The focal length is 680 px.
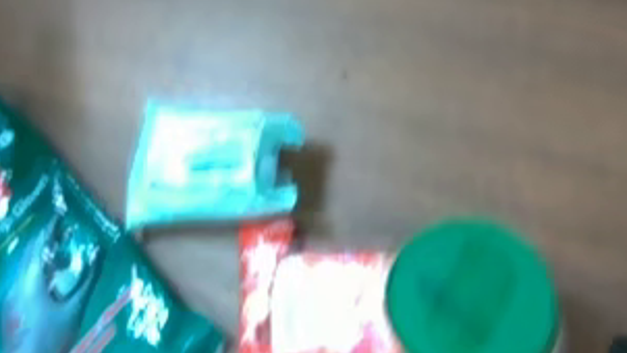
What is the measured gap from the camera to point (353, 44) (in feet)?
1.439

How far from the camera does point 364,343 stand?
1.091ft

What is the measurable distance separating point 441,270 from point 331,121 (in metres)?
0.167

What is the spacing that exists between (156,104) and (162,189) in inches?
3.72

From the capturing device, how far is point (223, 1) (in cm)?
49.7

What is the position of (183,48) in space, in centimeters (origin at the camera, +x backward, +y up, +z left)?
(-49.2, 9.5, 9.7)

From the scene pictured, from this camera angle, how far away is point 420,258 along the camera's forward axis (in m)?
0.281

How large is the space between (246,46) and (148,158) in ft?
0.359

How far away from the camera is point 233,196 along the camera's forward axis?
0.380 meters

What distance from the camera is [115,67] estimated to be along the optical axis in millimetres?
509

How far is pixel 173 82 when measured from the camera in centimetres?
48.1

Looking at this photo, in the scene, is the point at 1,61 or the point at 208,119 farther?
the point at 1,61

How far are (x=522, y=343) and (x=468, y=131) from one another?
15.7cm

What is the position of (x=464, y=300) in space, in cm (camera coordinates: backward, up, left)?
(-26.9, -4.7, -5.8)

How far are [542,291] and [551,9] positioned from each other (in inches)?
8.09

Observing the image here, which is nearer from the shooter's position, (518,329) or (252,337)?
(518,329)

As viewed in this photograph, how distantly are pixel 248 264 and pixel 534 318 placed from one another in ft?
0.580

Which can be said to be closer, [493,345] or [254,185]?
[493,345]

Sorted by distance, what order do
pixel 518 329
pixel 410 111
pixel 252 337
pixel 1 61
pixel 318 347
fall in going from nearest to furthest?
pixel 518 329 < pixel 318 347 < pixel 252 337 < pixel 410 111 < pixel 1 61

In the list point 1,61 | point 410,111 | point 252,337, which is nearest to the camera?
point 252,337

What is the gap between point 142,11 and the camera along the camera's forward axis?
0.525m

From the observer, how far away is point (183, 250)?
1.385 feet

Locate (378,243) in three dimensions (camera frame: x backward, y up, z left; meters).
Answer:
(-0.379, -0.036, -0.035)
